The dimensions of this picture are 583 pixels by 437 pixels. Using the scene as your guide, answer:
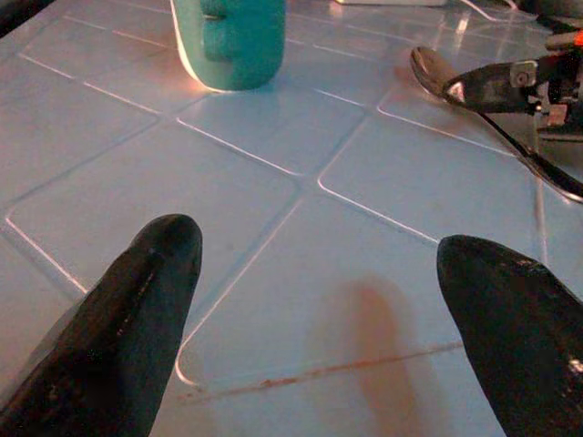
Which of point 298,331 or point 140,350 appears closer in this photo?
point 140,350

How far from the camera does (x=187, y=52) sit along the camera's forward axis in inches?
9.74

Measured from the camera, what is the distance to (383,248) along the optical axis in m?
0.151

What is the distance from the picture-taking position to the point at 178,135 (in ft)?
0.715

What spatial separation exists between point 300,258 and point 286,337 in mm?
35

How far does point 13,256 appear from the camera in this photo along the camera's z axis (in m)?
0.141

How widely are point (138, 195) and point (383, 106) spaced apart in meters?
0.176

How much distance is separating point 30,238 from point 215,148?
0.321 ft

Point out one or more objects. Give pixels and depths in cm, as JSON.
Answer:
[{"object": "mug", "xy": [230, 41], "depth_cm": 22.5}]

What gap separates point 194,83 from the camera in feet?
0.922

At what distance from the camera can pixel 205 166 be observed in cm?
19.4

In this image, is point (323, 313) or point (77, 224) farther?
point (77, 224)

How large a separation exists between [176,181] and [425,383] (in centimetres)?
13.8

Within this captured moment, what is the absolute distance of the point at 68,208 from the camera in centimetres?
16.3

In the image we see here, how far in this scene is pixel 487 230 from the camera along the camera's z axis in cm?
16.3

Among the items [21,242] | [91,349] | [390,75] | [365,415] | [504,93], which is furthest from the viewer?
[390,75]

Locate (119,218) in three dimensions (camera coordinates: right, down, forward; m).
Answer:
(-0.074, 0.001, 0.159)

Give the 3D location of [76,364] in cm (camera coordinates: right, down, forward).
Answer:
(-3.2, 2.2, 5.5)
